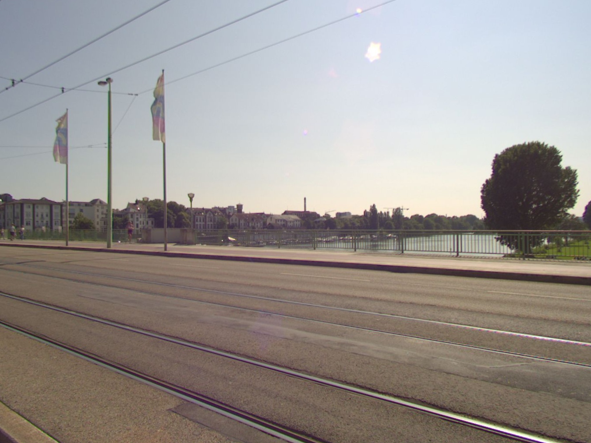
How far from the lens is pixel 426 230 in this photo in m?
19.9

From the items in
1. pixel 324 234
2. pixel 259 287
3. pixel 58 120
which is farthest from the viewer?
pixel 58 120

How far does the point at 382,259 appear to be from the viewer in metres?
18.1

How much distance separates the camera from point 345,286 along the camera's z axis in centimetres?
1095

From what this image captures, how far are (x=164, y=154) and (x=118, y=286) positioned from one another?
15.1 meters

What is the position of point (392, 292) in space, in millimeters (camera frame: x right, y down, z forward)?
(2113, 1514, 9779)

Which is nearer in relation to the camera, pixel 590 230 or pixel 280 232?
pixel 590 230

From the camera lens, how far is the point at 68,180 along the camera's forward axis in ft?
102

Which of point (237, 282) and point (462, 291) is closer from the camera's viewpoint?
point (462, 291)

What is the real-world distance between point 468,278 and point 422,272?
5.16 feet

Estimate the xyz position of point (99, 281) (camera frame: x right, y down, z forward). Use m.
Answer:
(-5.01, 1.50, 10.85)

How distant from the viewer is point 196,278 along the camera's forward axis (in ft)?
37.6

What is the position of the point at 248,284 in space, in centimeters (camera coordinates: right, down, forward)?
(-113, 145, 1028)

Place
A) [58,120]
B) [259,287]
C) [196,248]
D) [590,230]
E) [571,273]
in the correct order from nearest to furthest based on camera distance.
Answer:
[259,287]
[571,273]
[590,230]
[196,248]
[58,120]

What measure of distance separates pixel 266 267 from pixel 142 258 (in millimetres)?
9248

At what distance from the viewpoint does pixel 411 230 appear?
20.3 m

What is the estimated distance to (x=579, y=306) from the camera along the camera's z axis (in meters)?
8.38

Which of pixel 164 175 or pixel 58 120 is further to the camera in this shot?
pixel 58 120

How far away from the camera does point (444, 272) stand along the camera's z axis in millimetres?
14178

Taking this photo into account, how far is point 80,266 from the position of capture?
16.5m

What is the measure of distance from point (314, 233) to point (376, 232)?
141 inches

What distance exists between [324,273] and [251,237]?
1260 cm

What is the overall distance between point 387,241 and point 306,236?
4834 mm
